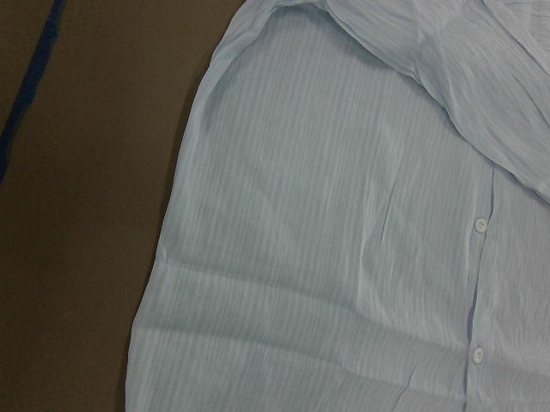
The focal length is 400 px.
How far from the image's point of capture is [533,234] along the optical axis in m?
0.365

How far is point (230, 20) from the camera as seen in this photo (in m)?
0.298

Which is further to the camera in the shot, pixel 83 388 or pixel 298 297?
pixel 298 297

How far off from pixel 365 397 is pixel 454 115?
9.65 inches

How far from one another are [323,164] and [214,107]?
9.3 cm

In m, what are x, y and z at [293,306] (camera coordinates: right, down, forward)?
(0.013, 0.072, 0.292)

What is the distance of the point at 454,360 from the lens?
1.074ft

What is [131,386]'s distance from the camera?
25.4 cm

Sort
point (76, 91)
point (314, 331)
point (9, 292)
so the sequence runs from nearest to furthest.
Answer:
point (9, 292)
point (76, 91)
point (314, 331)

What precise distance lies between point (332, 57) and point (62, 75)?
7.77 inches

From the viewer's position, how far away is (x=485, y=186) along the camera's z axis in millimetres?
353

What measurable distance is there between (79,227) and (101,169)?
4.1cm

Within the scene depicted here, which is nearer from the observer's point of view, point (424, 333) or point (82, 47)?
point (82, 47)

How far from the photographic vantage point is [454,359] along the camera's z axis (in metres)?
0.328

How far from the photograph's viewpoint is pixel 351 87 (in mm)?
323

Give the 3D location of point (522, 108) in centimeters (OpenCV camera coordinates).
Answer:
(22.9, -9.2, 36.8)

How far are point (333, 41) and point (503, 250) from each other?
0.233m

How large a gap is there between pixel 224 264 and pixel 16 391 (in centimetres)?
14.6

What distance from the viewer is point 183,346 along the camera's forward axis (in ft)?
0.875

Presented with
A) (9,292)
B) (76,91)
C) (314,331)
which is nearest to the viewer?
(9,292)

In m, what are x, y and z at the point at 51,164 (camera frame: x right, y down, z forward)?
(-0.144, -0.028, 0.256)

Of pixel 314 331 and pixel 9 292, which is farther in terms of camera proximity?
pixel 314 331

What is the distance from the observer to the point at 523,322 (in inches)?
13.90
